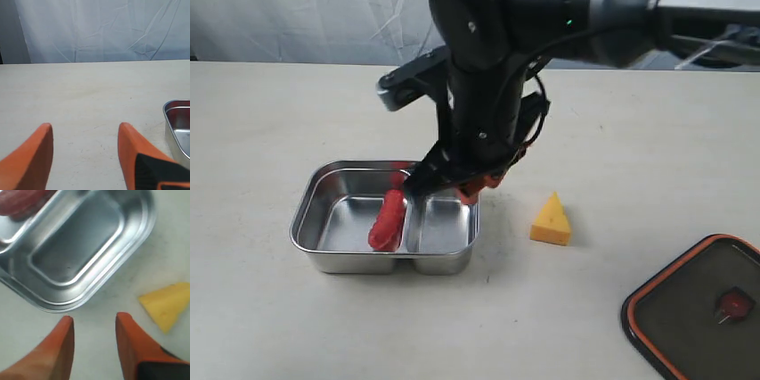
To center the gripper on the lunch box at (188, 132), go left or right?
right
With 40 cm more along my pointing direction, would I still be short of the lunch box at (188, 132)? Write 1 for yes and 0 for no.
0
